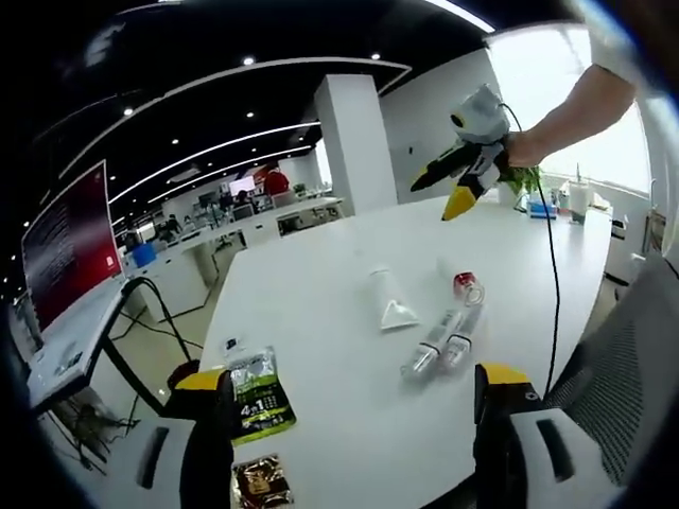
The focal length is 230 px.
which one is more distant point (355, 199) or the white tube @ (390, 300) point (355, 199)
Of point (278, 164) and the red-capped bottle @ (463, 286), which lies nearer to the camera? the red-capped bottle @ (463, 286)
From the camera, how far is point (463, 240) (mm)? 575mm
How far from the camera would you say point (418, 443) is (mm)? 147mm
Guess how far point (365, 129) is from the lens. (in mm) 2507mm
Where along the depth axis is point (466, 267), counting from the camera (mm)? 429mm
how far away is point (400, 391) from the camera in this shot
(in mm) 208mm
